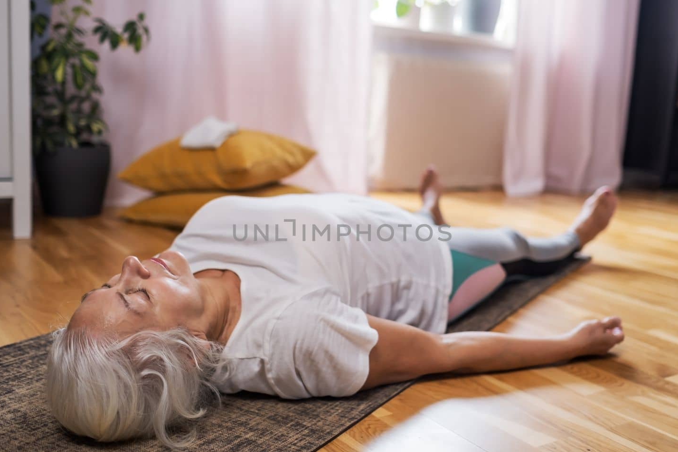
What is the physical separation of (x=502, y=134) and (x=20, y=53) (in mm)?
2677

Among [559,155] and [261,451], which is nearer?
[261,451]

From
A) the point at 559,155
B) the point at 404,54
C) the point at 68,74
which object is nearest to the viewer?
the point at 68,74

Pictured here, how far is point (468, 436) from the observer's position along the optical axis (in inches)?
39.5

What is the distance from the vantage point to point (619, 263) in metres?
2.13

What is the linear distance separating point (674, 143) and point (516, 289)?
8.92 ft

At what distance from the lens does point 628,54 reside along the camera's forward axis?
393 cm

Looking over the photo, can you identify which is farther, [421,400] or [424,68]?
[424,68]

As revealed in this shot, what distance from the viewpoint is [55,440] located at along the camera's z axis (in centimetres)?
93

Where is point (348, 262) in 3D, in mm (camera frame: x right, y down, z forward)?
(18, 66, 1212)

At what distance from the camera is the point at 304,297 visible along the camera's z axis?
1.04m

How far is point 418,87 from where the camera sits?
3.43m

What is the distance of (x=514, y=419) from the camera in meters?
1.06

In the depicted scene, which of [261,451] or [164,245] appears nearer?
[261,451]

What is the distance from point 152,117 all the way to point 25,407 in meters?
1.87

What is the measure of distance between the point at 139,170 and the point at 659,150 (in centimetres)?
303

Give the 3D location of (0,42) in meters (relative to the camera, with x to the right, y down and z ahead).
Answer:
(-1.01, -0.55, 2.01)

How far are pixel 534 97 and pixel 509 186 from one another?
51 cm

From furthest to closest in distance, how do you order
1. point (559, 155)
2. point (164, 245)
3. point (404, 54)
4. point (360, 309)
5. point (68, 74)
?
point (559, 155), point (404, 54), point (68, 74), point (164, 245), point (360, 309)

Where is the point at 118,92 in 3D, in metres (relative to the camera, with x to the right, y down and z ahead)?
(-0.87, -0.53, 2.65)

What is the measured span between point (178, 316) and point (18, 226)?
1.40m

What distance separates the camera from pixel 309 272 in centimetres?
110

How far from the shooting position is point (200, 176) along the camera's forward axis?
7.68 feet
